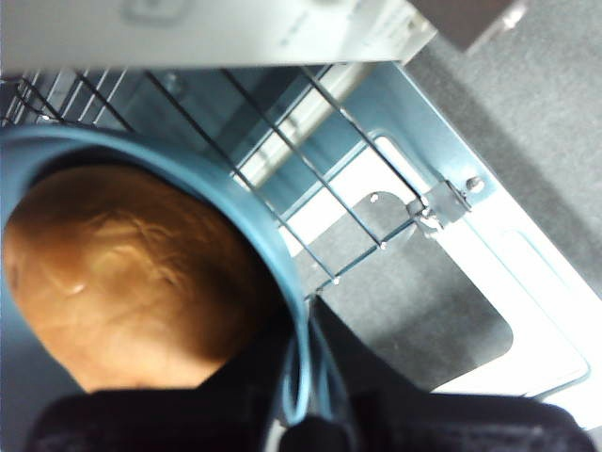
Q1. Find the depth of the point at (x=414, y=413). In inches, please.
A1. 2.2 in

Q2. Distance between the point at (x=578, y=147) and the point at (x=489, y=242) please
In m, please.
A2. 0.063 m

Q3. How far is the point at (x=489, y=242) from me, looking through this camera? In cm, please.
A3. 16.2 cm

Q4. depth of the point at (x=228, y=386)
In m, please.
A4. 0.081 m

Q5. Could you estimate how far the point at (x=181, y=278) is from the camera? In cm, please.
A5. 10.2 cm

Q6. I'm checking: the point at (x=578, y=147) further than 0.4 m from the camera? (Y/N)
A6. N

